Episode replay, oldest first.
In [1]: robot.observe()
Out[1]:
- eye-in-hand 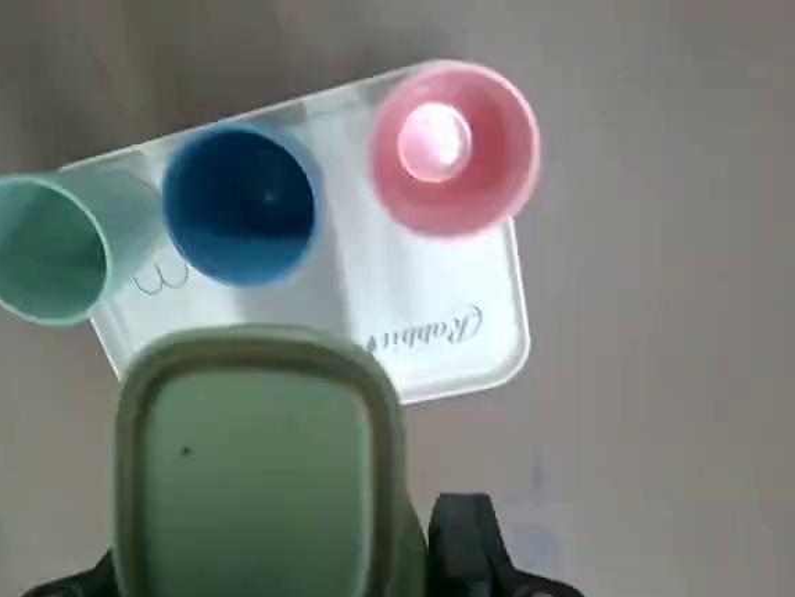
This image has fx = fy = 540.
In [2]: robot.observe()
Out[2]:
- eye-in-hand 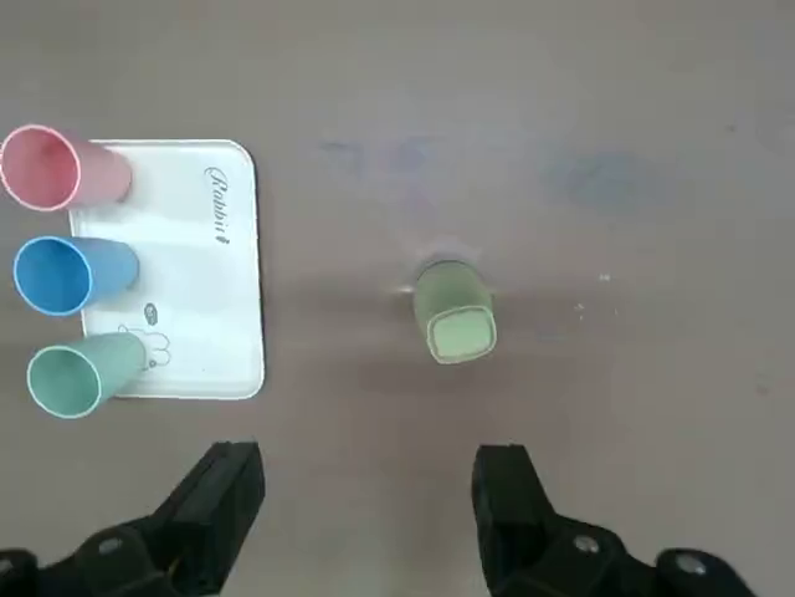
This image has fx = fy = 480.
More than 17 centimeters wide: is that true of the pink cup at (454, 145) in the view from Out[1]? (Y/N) N
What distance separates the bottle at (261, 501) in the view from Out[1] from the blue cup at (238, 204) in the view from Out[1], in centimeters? 27.7 centimeters
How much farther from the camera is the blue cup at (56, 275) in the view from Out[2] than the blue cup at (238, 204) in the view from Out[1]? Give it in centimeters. 16.8 centimeters
